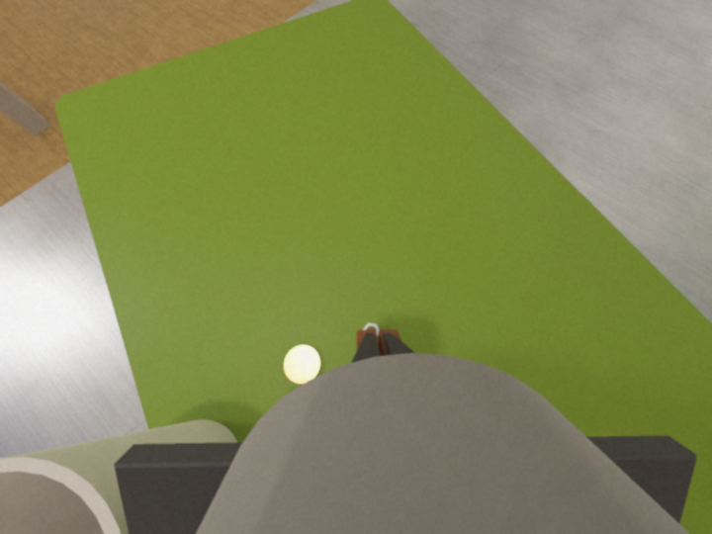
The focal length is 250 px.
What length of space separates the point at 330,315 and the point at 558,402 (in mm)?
150

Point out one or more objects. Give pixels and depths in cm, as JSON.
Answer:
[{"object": "coin", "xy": [302, 364], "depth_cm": 15.7}, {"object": "cup", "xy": [86, 477], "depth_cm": 6.6}]

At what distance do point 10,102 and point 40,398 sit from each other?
6.761ft

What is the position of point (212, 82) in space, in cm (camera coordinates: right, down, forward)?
(-13.4, -17.1, 23.6)

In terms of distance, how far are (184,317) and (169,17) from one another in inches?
102.09

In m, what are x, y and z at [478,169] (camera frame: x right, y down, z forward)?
(0.101, -0.081, 0.210)

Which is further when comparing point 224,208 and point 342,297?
point 224,208

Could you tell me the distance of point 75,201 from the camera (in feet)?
0.63

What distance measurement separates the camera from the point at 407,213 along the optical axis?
7.71 inches

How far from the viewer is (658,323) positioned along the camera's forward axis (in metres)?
0.17

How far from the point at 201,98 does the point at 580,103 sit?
35.0 cm

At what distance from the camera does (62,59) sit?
61.84 inches

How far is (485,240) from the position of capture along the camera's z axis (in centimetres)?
19.0

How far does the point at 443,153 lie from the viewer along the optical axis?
0.21 m

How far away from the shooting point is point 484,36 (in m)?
0.27

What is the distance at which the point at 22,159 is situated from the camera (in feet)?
4.36

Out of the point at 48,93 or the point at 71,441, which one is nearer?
the point at 71,441

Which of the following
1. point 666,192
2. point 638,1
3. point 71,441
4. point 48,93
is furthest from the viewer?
point 48,93
